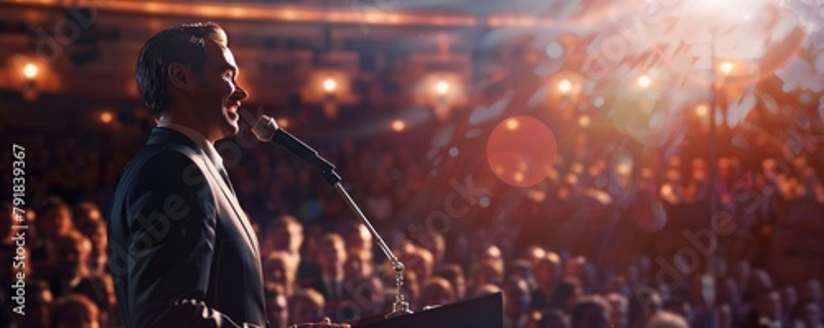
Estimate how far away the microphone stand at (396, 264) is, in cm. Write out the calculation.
Edges: (332, 166), (399, 314)
True size across the view ≈ 32.6 cm
Size in pixels = √((399 - 332)² + (314 - 166)²) = 162 px
Focal length ≈ 1240 px
Distance from the camera = focal length × true size / size in pixels = 1240 × 32.6 / 162 = 249.5 cm
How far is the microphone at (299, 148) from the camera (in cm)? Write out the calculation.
Edges: (256, 118), (331, 173)
True size across the view ≈ 18.4 cm
Size in pixels = √((331 - 256)² + (173 - 118)²) = 93 px
Distance from the camera = focal length × true size / size in pixels = 1240 × 18.4 / 93 = 245.3 cm
